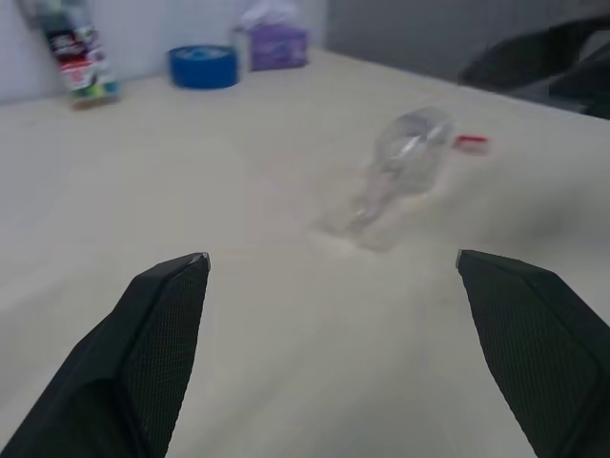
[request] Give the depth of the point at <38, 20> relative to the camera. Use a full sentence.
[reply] The range from the camera to the point at <38, 20> is 49 centimeters.
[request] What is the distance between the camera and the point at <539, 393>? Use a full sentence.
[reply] The distance from the camera to the point at <539, 393> is 7 centimeters.
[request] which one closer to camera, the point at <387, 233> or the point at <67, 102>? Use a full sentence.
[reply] Comparing the point at <387, 233> and the point at <67, 102>, the smaller distance from the camera belongs to the point at <387, 233>.
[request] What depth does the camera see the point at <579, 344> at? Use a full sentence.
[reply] Along the camera's viewing axis, the point at <579, 344> is 6 centimeters out.
